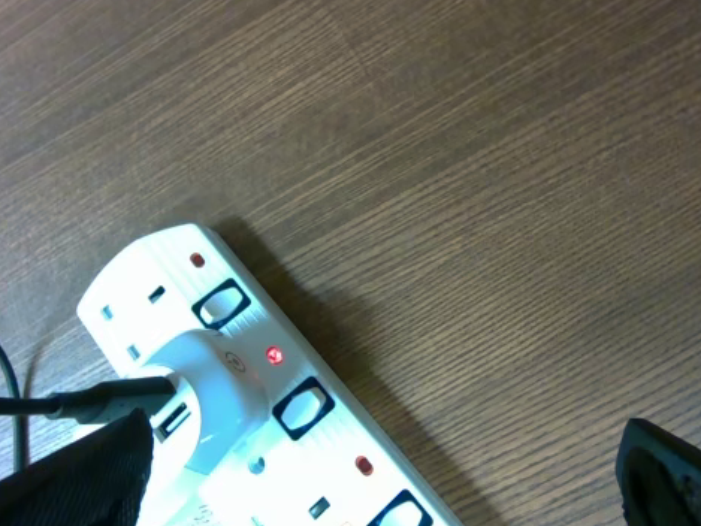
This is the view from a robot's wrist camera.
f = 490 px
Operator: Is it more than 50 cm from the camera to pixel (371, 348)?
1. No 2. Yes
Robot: 1. No
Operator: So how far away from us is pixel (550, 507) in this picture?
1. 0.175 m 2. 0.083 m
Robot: 1. 0.175 m
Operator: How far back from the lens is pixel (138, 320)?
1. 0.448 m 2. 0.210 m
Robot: 2. 0.210 m
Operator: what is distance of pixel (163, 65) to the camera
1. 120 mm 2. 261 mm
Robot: 2. 261 mm
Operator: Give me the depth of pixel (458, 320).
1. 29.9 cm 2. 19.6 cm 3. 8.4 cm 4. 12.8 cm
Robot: 2. 19.6 cm
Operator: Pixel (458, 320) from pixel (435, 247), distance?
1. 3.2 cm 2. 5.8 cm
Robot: 1. 3.2 cm
